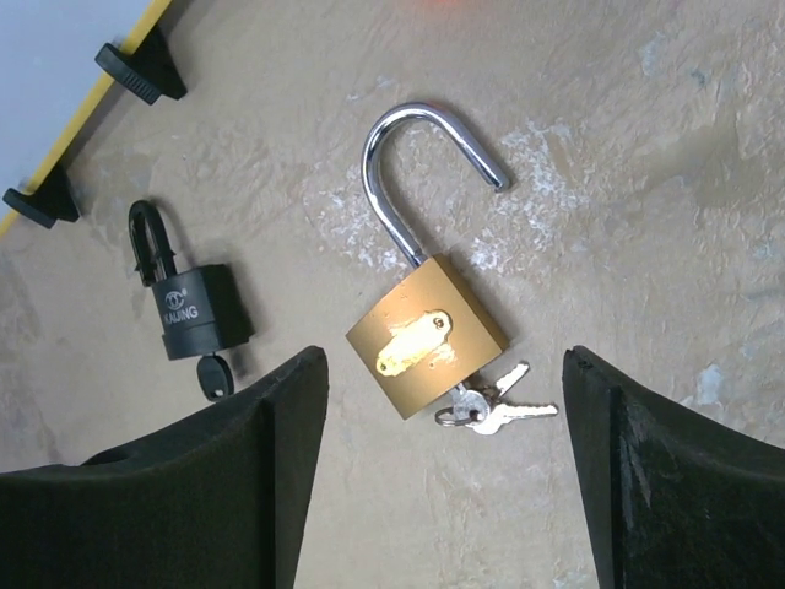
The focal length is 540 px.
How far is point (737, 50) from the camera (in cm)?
16.5
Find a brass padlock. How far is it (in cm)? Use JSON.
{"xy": [425, 338], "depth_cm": 23.3}
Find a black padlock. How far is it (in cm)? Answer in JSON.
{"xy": [205, 318], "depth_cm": 29.2}
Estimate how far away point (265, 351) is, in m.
0.312
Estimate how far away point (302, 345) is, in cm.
29.4
